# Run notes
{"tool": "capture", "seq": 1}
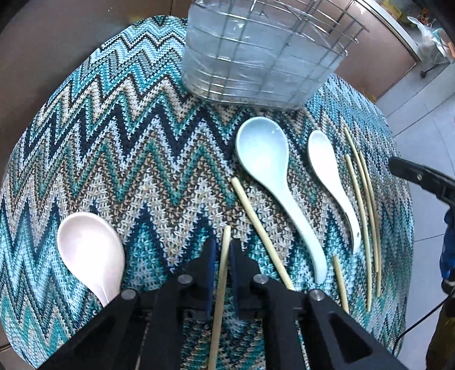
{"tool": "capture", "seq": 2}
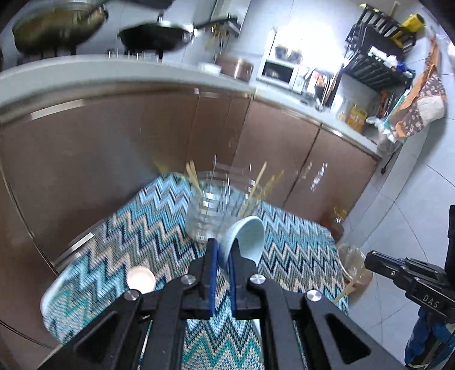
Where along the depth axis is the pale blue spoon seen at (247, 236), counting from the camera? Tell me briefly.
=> I'd estimate 129 millimeters.
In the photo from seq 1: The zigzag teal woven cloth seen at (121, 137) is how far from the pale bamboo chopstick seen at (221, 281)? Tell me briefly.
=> That's roughly 129 millimeters.
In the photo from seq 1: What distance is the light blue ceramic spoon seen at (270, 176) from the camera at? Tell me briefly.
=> Maybe 135 millimeters.
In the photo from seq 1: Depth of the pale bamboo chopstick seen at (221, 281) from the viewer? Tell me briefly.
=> It's roughly 108 millimeters from the lens.
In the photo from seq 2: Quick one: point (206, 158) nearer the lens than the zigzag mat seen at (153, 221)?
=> No
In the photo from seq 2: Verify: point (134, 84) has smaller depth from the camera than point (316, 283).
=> Yes
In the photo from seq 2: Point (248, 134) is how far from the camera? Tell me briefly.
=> About 1146 millimeters from the camera.
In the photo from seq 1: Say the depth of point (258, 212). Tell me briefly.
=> Its depth is about 131 millimeters.
